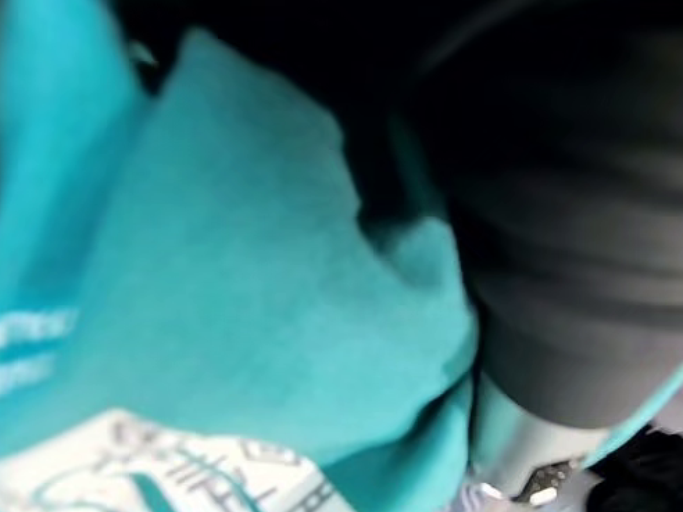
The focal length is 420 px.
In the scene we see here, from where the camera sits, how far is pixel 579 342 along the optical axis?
0.083 metres

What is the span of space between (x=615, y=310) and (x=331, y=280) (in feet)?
0.190

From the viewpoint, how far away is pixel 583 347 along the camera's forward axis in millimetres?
84

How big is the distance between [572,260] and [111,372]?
0.300ft

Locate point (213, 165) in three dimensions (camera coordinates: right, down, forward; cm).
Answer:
(-2.4, -1.7, 8.4)

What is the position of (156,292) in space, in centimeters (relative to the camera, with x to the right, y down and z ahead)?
(-3.4, 0.7, 8.3)

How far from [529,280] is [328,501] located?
6.6 centimetres

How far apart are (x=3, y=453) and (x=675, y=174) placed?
0.129m

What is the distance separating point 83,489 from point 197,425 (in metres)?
0.026

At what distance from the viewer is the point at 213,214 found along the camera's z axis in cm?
8.4

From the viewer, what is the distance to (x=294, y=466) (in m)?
0.093

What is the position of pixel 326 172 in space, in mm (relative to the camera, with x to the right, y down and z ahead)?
(-3, -17, 87)

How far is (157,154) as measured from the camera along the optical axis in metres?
0.082

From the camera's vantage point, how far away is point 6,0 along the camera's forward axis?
0.069m

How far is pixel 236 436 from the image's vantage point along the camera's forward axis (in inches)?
3.60

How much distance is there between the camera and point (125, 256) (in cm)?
8.2

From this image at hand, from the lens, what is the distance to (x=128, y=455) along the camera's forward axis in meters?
0.088

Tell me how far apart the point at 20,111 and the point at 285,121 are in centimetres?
4.1
